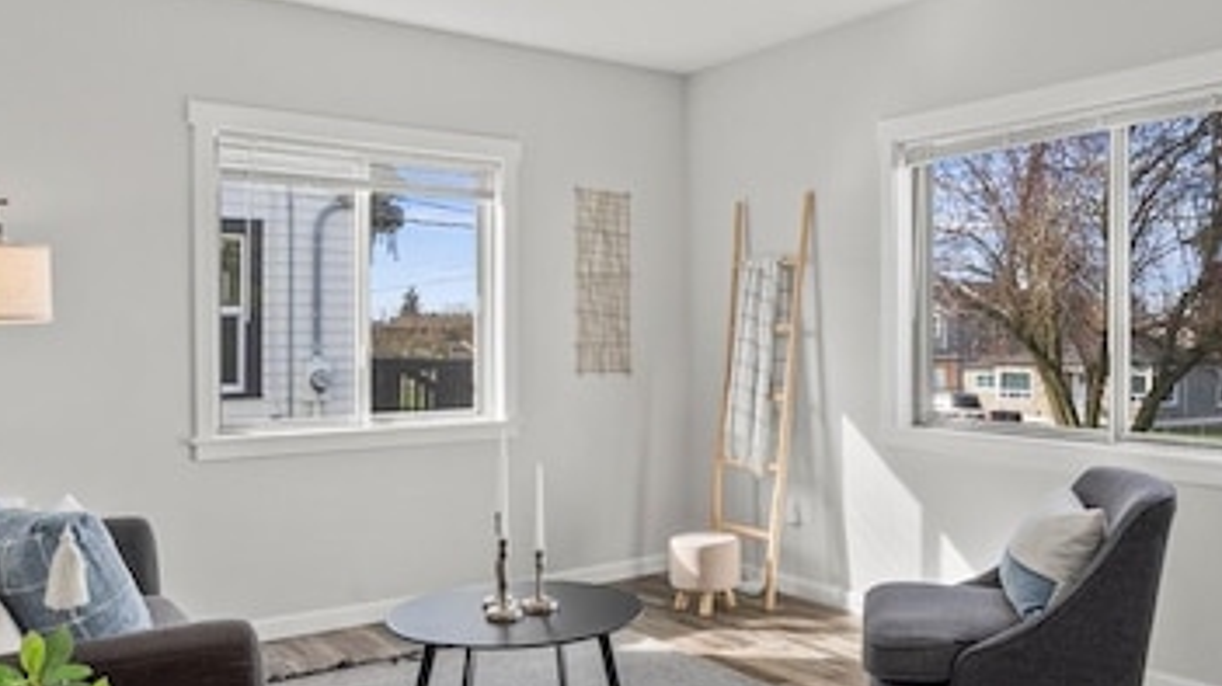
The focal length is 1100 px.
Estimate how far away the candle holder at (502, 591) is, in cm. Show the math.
Endpoints: (500, 531), (516, 623)
Actual size ≈ 25.6 cm
Size in pixels = sqrt((516 - 500)^2 + (623 - 531)^2) = 93 px
Depth = focal length * actual size / size in pixels = 1100 * 25.6 / 93 = 302.8 cm
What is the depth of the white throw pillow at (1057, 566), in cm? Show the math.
Endpoints: (1100, 509), (1014, 610)
Actual size ≈ 32.8 cm
Size in pixels = sqrt((1100 - 1014)^2 + (610 - 509)^2) = 133 px
Depth = focal length * actual size / size in pixels = 1100 * 32.8 / 133 = 271.3 cm
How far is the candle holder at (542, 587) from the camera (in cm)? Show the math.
Endpoints: (540, 548), (540, 617)
Actual size ≈ 19.5 cm
Size in pixels = 617 - 548 = 69 px
Depth = focal length * actual size / size in pixels = 1100 * 19.5 / 69 = 310.9 cm
